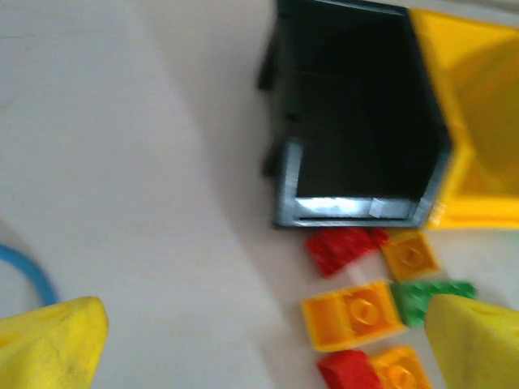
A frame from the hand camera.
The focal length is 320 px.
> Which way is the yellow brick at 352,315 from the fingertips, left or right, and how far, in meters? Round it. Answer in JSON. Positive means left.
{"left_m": -0.06}
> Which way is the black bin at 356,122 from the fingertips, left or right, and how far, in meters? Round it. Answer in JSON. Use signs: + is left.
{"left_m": -0.09}
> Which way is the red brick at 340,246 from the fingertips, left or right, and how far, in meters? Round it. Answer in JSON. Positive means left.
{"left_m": -0.06}
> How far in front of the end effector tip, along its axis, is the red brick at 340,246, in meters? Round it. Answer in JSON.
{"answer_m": 0.13}
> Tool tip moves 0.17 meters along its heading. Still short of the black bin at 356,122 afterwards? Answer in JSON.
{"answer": true}
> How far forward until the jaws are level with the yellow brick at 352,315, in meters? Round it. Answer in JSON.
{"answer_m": 0.08}
